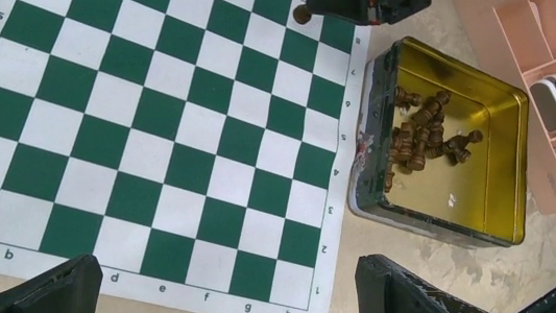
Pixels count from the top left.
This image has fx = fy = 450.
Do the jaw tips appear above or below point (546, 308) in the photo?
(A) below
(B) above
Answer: B
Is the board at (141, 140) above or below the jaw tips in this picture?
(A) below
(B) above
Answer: B
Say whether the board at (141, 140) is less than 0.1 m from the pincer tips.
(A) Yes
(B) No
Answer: B
